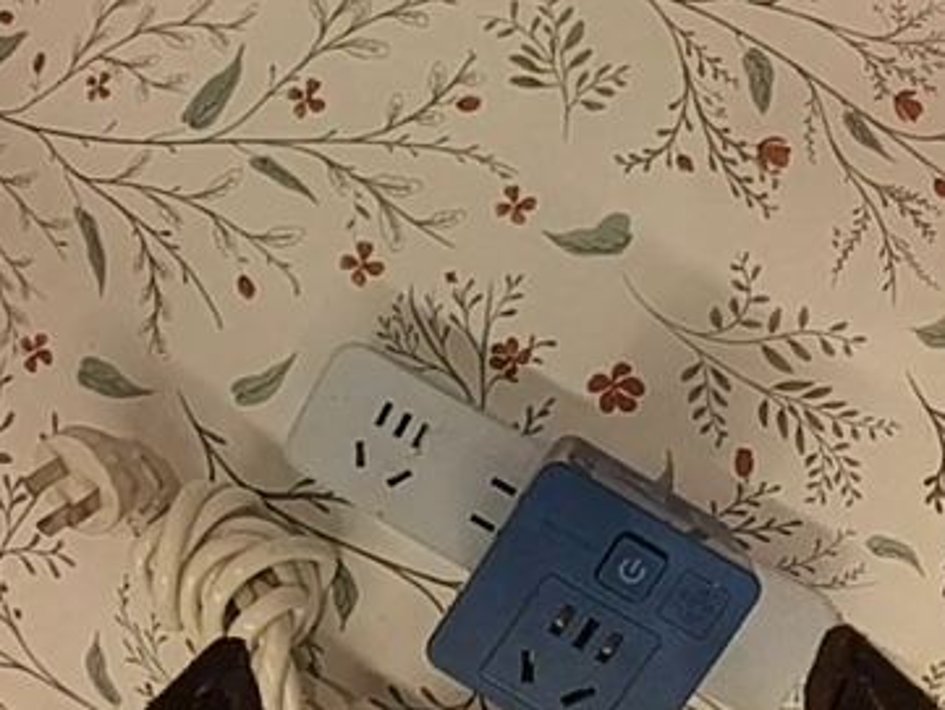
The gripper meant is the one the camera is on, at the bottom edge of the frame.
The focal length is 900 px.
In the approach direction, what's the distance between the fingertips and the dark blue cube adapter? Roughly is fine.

7 cm.

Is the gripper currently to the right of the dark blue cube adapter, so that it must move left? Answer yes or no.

No.

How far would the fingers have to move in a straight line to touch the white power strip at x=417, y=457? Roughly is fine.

17 cm.

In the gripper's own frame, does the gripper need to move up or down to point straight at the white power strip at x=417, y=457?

Down.

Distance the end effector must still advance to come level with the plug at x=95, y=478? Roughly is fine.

13 cm.

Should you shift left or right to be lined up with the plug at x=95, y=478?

Left.

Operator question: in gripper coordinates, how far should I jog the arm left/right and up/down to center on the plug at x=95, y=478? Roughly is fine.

13 cm left, 9 cm down.

